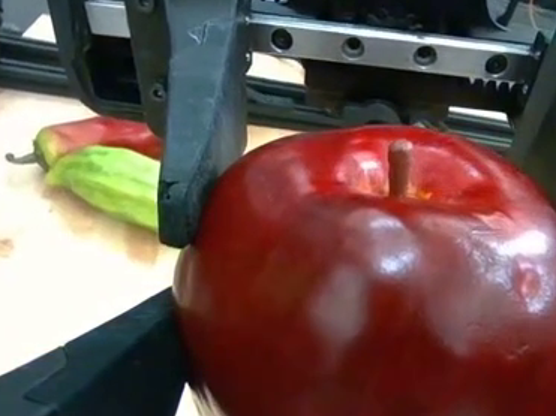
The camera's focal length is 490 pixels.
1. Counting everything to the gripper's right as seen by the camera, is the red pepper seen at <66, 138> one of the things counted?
No
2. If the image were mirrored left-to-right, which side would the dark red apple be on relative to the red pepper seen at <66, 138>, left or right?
Left
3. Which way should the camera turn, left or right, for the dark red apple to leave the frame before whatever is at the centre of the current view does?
Left
